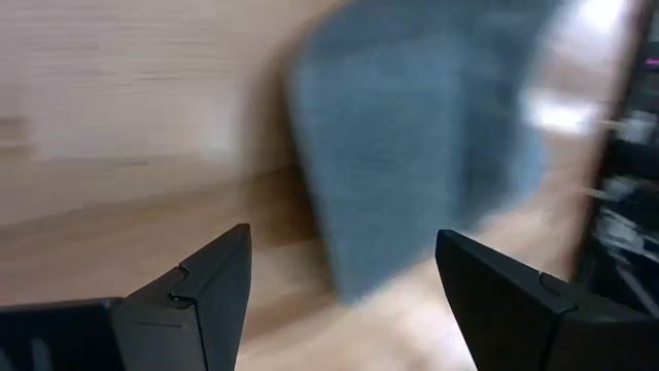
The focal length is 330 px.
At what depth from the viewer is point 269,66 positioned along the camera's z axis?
5.30 inches

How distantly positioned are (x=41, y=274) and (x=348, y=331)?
0.548 feet

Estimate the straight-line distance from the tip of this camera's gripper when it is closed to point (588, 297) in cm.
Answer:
6.0

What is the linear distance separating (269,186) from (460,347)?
330mm

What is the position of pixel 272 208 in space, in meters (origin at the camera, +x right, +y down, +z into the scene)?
(-0.027, 0.009, 0.152)

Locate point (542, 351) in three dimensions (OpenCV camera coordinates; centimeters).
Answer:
(4.2, 3.2, 6.5)

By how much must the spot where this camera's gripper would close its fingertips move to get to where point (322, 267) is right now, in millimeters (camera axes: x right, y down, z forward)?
(-15, 24, 74)

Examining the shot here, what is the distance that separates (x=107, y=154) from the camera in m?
0.104

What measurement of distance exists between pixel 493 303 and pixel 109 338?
77 mm

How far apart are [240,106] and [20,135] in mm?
66

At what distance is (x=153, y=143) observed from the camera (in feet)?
0.368

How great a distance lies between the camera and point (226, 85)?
0.409 ft

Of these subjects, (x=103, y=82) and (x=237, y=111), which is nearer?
(x=103, y=82)

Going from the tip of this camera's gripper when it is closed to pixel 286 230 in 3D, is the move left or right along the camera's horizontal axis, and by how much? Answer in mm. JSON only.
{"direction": "left", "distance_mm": 32}

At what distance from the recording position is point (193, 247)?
13.1cm

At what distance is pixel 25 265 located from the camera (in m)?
0.096

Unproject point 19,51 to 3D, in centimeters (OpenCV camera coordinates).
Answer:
(-8.1, -3.5, 8.6)

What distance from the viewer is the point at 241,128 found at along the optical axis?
0.133m

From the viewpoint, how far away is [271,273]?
161 mm

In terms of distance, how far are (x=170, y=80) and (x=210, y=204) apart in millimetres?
47

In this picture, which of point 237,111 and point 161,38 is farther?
point 237,111

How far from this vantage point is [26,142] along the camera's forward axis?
0.090m

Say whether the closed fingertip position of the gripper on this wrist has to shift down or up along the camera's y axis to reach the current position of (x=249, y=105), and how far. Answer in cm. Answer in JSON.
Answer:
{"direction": "up", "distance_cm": 5.2}

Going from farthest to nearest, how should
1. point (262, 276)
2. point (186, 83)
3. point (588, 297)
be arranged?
1. point (262, 276)
2. point (186, 83)
3. point (588, 297)

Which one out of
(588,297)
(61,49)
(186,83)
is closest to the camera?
(588,297)
